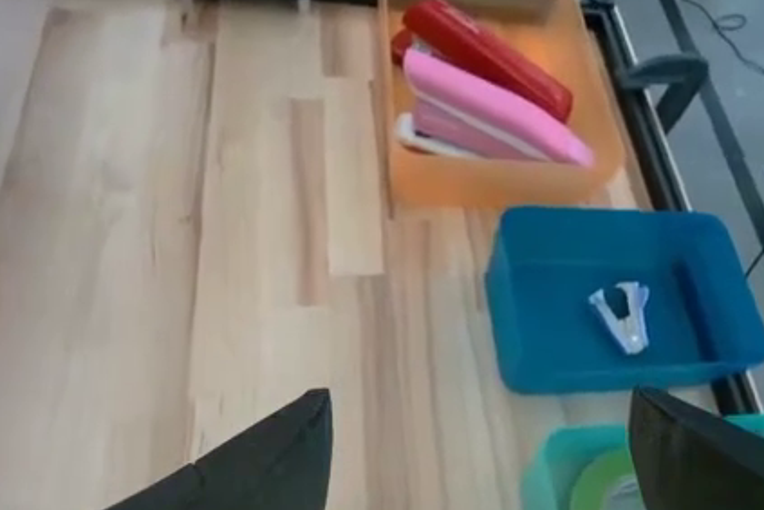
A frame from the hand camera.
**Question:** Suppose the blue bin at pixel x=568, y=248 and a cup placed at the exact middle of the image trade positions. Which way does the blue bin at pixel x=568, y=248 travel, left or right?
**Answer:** left

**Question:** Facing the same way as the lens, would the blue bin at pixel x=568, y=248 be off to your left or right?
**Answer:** right

